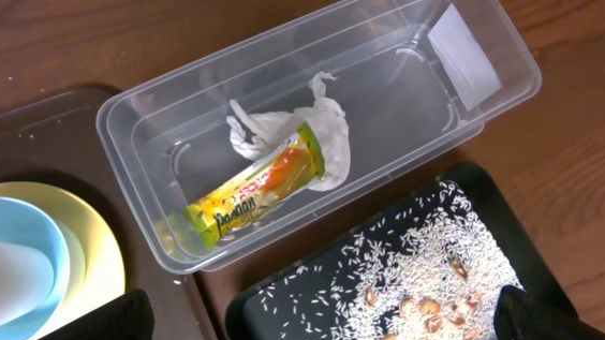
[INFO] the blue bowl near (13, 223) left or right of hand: Left.
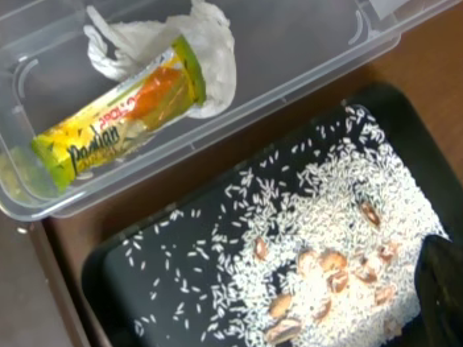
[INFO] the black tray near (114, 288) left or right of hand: Left.
